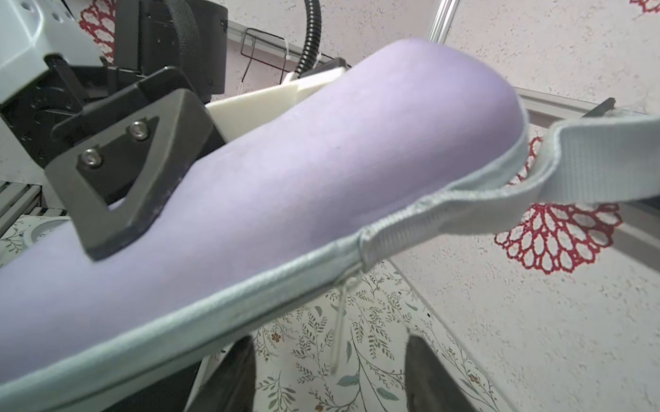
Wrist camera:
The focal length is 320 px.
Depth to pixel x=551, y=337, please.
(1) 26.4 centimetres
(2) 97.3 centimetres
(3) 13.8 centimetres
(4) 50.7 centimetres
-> (4)
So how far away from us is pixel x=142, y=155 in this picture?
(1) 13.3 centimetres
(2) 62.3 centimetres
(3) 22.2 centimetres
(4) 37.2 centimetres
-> (1)
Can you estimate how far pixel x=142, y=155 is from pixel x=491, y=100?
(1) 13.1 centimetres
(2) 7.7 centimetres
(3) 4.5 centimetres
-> (1)
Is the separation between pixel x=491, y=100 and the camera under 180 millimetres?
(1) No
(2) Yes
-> (2)
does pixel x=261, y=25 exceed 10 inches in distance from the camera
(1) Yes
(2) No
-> (1)
